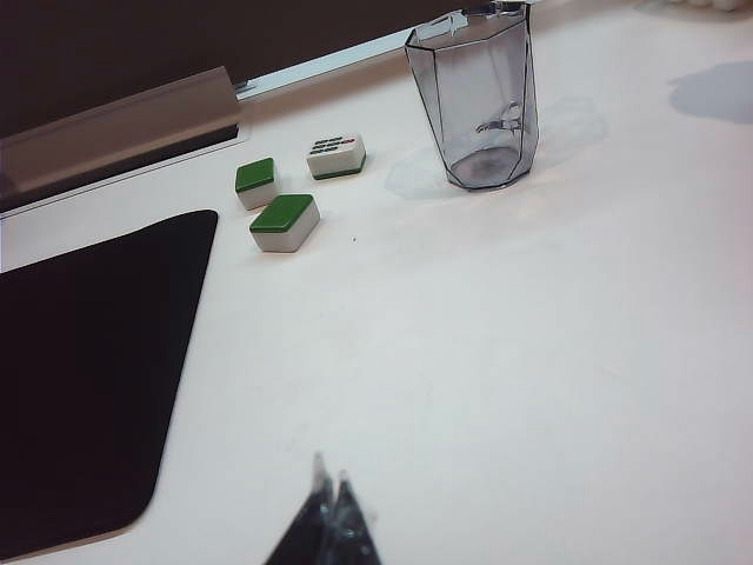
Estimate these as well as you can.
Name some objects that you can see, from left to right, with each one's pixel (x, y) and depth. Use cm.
- computer monitor: [58, 60]; 63.3 cm
- black mat: [94, 341]; 35.4 cm
- clear glass cup: [472, 68]; 32.1 cm

